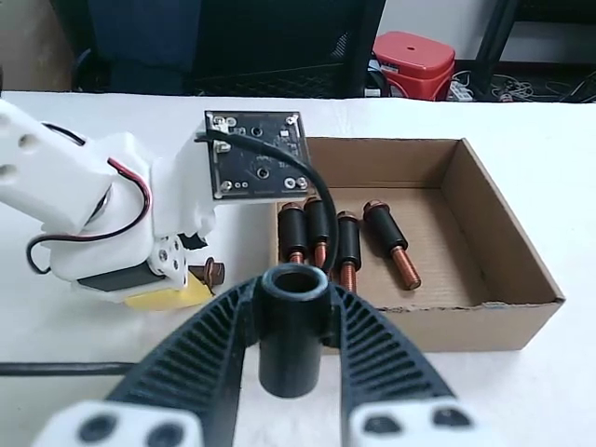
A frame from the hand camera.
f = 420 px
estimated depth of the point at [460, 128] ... 428 millimeters.
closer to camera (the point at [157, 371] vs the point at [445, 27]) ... The point at [157, 371].
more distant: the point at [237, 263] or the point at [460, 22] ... The point at [460, 22].
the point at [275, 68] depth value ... 666 millimeters.
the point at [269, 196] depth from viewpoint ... 162 millimeters.
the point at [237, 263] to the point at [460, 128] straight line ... 277 millimeters.
